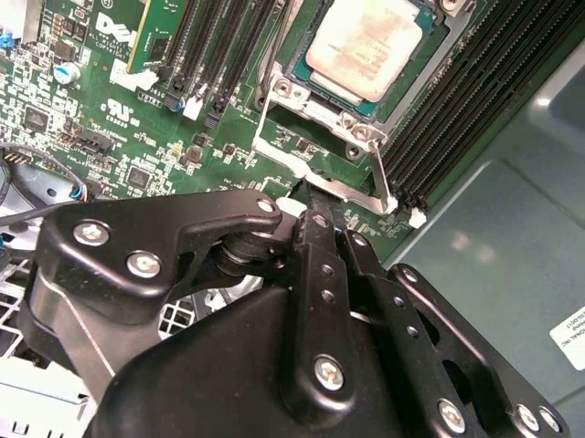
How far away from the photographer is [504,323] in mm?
149

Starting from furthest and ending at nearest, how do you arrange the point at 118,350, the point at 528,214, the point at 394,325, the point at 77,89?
the point at 77,89, the point at 528,214, the point at 394,325, the point at 118,350

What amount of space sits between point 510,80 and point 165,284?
0.191 metres

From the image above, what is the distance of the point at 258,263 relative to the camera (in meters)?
0.115

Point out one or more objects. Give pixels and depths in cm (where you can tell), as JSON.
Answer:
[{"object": "cover", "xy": [285, 159]}, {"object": "flat metal bar", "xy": [338, 185], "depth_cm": 17.6}, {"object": "socket", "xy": [294, 67], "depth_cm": 17.2}]

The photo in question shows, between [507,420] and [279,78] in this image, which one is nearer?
[507,420]

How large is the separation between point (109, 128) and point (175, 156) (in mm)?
37

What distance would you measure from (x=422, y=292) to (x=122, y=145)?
0.172 meters

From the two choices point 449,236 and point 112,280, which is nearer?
point 112,280

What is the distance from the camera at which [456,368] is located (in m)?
0.098

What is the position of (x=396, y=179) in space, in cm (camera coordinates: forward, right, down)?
(20.6, 6.0, -2.2)

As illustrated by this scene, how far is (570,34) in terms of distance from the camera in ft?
0.556

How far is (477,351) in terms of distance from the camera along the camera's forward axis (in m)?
0.095

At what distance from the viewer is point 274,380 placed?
6.3 cm

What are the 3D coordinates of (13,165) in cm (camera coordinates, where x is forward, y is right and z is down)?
(21.1, -16.4, -3.1)

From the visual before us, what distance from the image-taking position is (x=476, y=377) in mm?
92

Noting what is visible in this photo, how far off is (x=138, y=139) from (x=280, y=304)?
0.505ft

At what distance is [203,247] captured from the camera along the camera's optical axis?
97 millimetres
